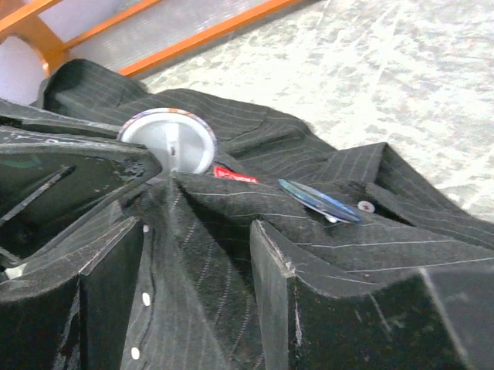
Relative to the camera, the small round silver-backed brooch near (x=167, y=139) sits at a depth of 14.2cm.
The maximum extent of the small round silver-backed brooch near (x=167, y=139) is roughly 3.9cm.
